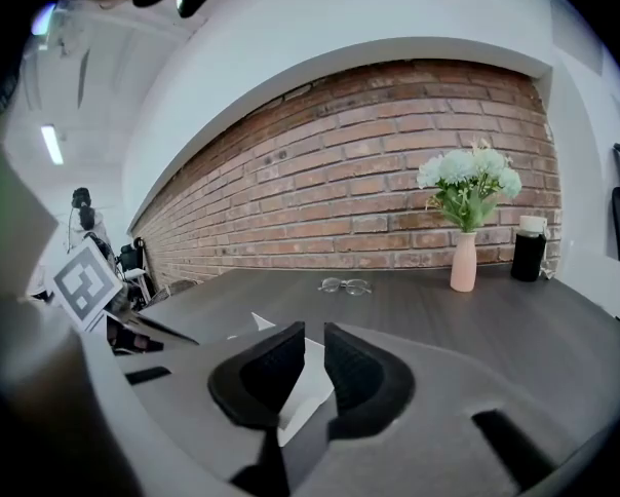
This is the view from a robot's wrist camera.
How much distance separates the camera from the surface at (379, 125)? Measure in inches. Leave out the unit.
14.4
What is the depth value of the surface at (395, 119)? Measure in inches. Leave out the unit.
13.4
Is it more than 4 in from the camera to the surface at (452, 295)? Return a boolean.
True
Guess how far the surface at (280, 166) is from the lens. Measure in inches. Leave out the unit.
20.9
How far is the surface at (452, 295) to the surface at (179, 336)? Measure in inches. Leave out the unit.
18.8
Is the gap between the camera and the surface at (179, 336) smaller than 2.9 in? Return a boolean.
False
